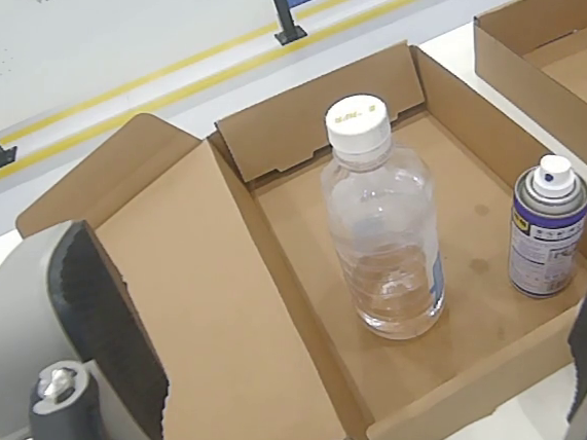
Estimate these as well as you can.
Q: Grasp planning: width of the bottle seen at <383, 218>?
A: 0.058 metres
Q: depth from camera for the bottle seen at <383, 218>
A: 0.258 metres
